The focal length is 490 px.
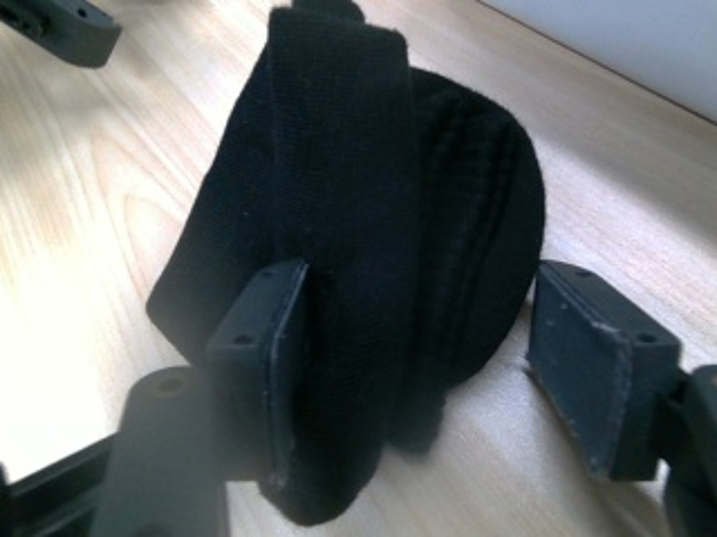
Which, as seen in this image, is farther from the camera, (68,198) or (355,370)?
(68,198)

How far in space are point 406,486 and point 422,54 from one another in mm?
130

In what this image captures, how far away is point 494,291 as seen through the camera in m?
0.093

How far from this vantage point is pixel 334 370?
8.3cm

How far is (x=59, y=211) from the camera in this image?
0.179m

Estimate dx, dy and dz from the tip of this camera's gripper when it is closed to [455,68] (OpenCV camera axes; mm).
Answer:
(17, -70, 40)

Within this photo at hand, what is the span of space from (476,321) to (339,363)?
0.028 metres

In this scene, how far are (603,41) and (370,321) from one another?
0.334 ft

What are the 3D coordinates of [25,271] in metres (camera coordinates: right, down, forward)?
(-0.114, 0.001, 0.171)

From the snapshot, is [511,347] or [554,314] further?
[511,347]

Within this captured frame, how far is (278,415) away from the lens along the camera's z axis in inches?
2.69

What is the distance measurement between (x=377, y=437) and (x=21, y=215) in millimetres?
169

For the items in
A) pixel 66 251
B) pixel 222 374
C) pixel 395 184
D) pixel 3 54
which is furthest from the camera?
pixel 3 54

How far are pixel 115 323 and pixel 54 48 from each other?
9.5cm

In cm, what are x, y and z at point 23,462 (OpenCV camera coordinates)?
(-9.3, 5.4, 13.8)

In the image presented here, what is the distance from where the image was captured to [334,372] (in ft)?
0.272

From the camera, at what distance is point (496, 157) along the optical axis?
0.094 m

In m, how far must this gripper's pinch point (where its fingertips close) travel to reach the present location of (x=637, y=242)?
0.054

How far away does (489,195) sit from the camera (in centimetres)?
9.3

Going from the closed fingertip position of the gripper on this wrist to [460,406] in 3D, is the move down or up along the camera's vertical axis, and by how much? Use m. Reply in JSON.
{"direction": "down", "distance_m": 0.024}

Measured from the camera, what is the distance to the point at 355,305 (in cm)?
8.6

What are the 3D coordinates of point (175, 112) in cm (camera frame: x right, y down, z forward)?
(-6.8, -5.8, 18.4)

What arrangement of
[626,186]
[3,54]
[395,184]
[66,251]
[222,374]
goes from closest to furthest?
[222,374] → [395,184] → [626,186] → [66,251] → [3,54]

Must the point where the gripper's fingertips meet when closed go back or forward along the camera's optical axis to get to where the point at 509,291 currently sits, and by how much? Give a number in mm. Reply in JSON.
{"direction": "back", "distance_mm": 18}

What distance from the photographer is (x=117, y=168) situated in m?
0.179

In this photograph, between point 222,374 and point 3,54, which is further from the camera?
point 3,54
